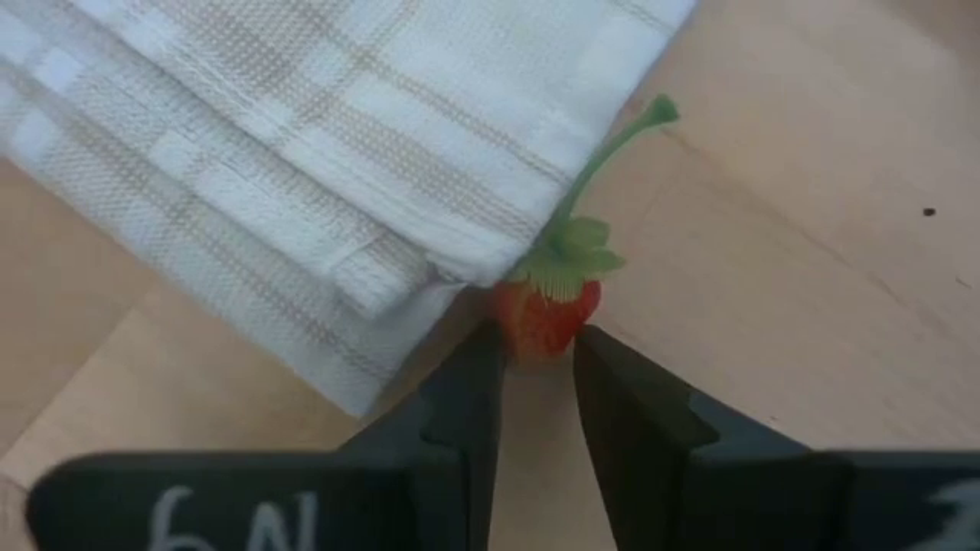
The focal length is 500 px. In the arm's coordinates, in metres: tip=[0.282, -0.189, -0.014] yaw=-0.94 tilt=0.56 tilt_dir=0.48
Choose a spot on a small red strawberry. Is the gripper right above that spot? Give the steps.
Small red strawberry: at (539, 312)
Where the gripper would land: (533, 357)
Error right in the picture ≈ 0.000 m
Error up in the picture ≈ 0.009 m
Picture right, in the arm's axes = (cos(yaw), sin(yaw)) = (cos(-0.94), sin(-0.94)) = (0.590, -0.808)
Picture up, in the arm's axes = (-sin(yaw), cos(yaw)) = (0.808, 0.590)
Move = error right × picture right + error up × picture up = 0.000 × (0.590, -0.808) + 0.009 × (0.808, 0.590) = (0.007, 0.005) m
Goal = tip + move = (0.282, -0.189) + (0.007, 0.005) = (0.289, -0.184) m
Distance to move = √(0.007² + 0.005²) = 0.009 m
Lined up (within 0.02 m)? 0.009 < 0.02, so yes
